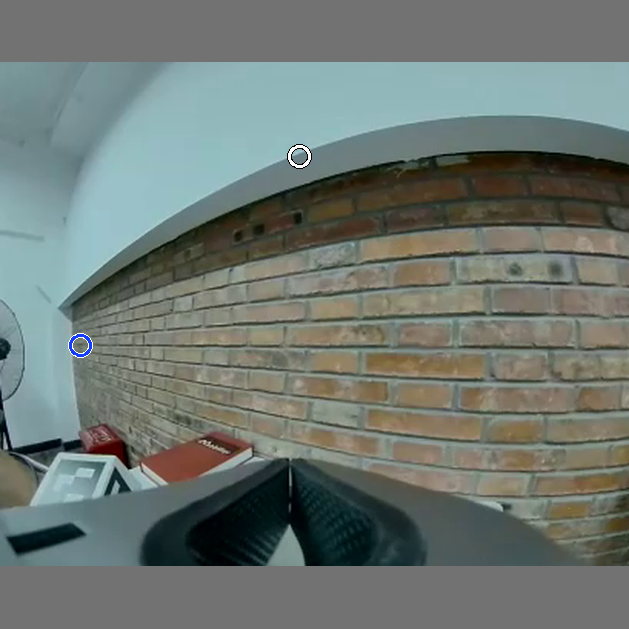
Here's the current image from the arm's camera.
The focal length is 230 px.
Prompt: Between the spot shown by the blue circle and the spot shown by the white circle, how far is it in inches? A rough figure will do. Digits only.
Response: 83

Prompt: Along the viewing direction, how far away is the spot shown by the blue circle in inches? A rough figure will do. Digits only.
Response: 52

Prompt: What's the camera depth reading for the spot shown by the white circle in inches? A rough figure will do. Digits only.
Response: 16

